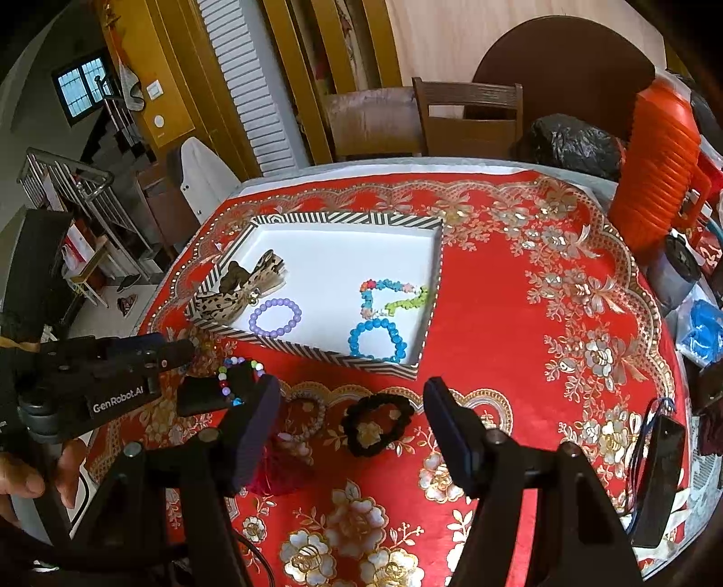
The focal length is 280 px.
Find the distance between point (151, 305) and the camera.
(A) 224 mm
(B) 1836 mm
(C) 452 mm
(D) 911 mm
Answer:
(C)
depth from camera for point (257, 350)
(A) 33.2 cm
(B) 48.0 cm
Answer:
(A)
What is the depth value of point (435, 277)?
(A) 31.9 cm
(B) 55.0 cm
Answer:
(A)
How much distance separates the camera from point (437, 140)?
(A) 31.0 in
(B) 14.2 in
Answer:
(A)
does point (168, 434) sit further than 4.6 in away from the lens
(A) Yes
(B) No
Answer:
(A)
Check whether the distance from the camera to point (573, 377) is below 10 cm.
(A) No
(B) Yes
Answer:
(A)
